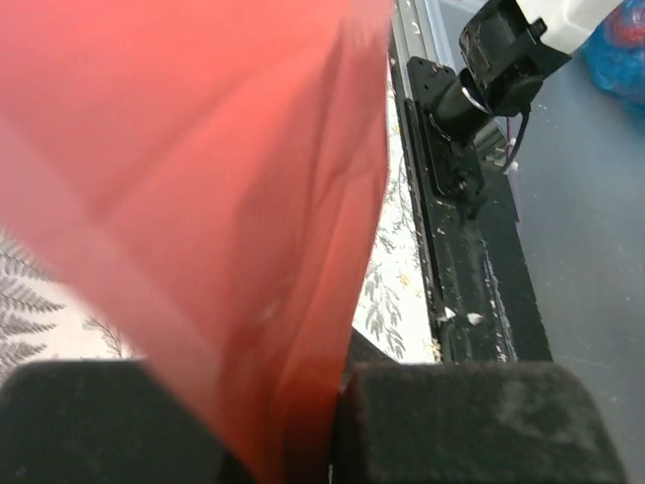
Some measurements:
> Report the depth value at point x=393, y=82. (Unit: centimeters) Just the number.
47.0
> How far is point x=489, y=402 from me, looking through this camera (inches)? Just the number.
1.3
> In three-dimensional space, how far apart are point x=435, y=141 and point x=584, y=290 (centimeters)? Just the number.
24.3
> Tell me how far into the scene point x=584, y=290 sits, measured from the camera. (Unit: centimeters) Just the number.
45.1
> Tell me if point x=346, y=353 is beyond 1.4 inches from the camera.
yes
